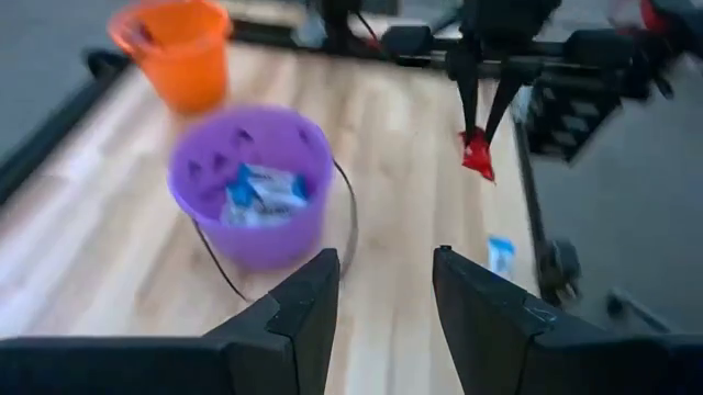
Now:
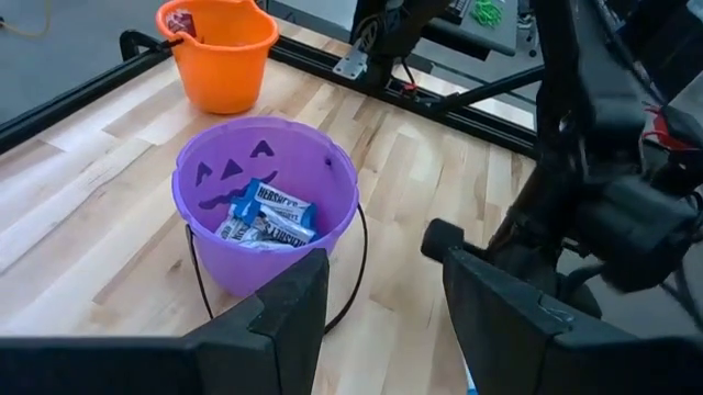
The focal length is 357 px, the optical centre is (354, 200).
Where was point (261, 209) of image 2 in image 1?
[255, 189]
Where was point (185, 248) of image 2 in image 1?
[197, 240]
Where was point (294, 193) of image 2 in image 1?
[280, 168]
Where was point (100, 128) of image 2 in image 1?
[92, 151]
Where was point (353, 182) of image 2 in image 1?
[327, 149]
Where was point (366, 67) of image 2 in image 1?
[325, 32]
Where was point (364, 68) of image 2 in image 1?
[323, 34]
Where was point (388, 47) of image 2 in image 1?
[338, 3]
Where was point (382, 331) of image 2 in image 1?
[384, 270]
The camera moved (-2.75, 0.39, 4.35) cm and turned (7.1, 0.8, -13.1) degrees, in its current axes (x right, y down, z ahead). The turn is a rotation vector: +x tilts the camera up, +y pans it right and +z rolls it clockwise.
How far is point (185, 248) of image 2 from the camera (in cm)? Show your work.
In image 1: (197, 240)
Lens distortion: small
With the camera's turn undone = (197, 240) rotated by (-7.1, -0.8, 13.1) degrees = (178, 247)
Disparity in x = 178 - 185 = -7 px, too small to triangulate
Estimated depth: about 41.7 cm
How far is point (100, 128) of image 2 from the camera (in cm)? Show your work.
In image 1: (92, 151)
Lens distortion: small
With the camera's turn undone = (92, 151) rotated by (-7.1, -0.8, 13.1) degrees = (102, 137)
Disparity in y = 137 - 128 = 9 px, too small to triangulate
Estimated depth: about 50.8 cm
